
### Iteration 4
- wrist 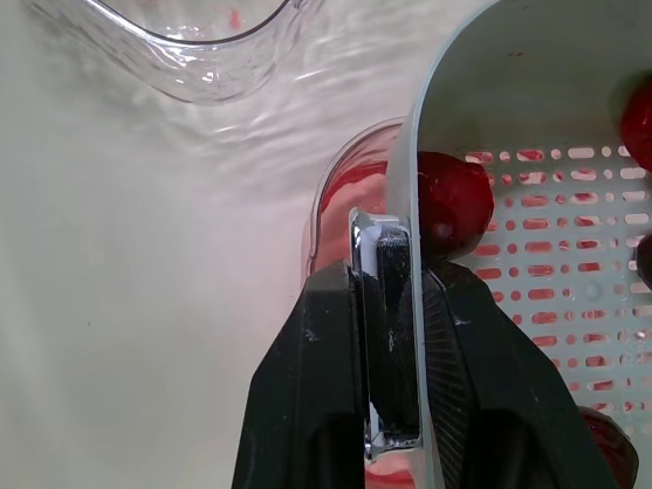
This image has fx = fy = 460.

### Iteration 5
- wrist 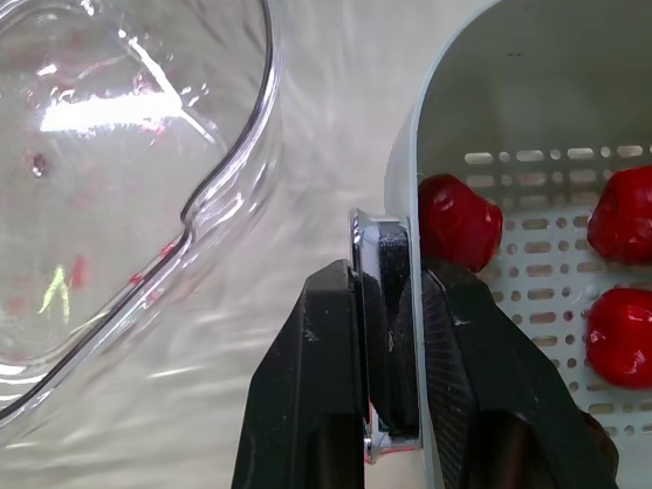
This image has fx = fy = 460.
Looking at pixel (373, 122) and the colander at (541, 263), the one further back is pixel (373, 122).
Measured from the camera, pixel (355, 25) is 6.9 inches away.
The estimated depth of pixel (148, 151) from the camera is 6.8 inches.
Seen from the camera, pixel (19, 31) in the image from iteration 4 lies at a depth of 8.7 inches.
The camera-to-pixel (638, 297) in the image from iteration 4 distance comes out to 5.3 inches.
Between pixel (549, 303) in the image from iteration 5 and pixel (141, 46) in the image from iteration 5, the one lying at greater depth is pixel (141, 46) in the image from iteration 5.
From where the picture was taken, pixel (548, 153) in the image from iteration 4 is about 5.3 inches away.
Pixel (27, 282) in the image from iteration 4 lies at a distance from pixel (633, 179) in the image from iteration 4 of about 9.8 inches.
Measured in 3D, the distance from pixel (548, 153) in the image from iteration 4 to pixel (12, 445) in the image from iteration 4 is 9.8 inches.
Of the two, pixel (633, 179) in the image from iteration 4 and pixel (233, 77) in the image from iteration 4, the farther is pixel (233, 77) in the image from iteration 4.
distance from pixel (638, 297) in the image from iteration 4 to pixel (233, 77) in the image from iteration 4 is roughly 7.9 inches
